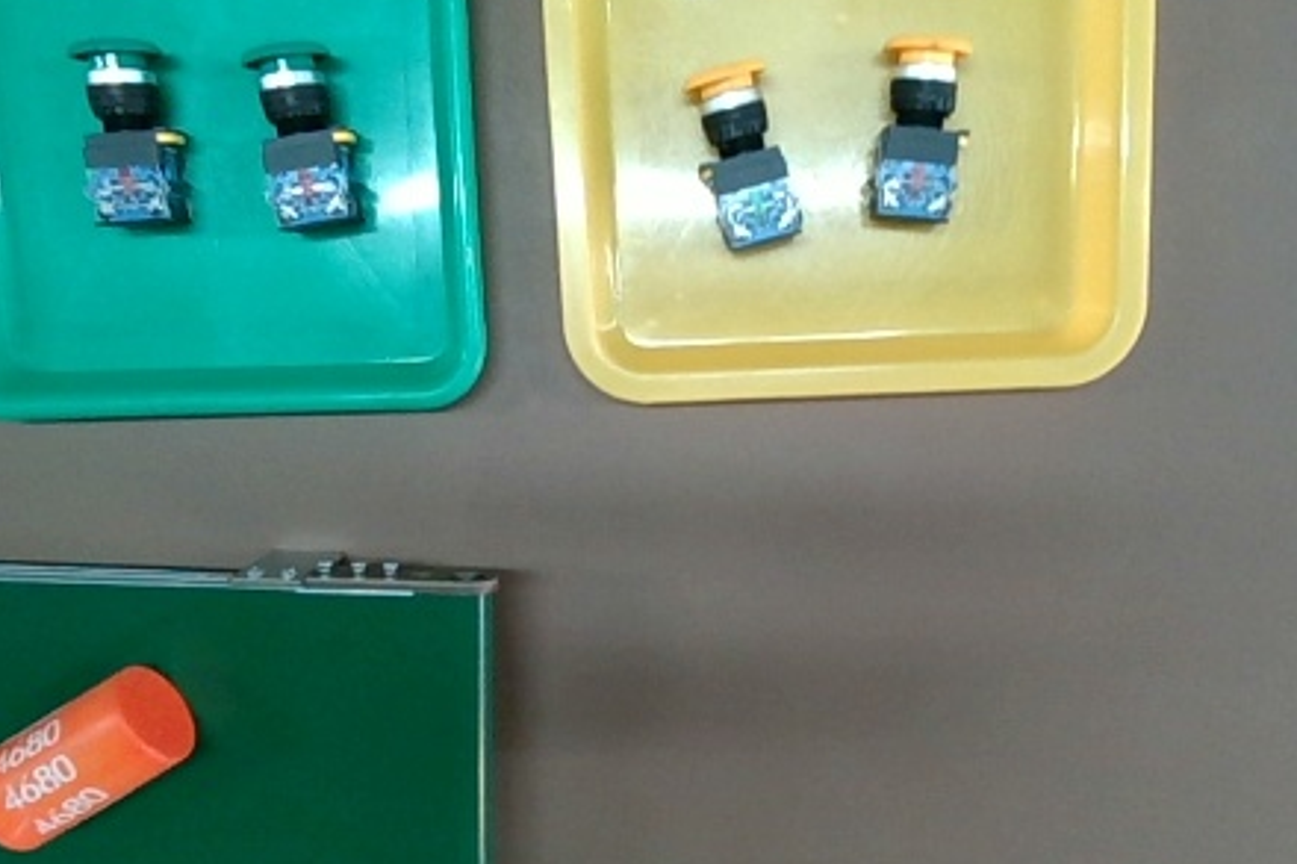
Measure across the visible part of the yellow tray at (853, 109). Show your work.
Physical size ≈ 26.6 cm
Edge pixels: (552, 109), (1151, 109)
Size in the image = 1151 − 552 = 599 px
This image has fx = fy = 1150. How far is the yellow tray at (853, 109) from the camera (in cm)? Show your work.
Distance = focal length × physical size ÷ size in the image = 1150 × 26.6 ÷ 599 = 51.1 cm
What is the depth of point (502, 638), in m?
0.567
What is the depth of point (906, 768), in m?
0.579
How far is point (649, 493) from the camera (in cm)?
55.6
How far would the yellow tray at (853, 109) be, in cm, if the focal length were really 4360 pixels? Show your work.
Distance = focal length × physical size ÷ size in the image = 4360 × 26.6 ÷ 599 = 193.6 cm
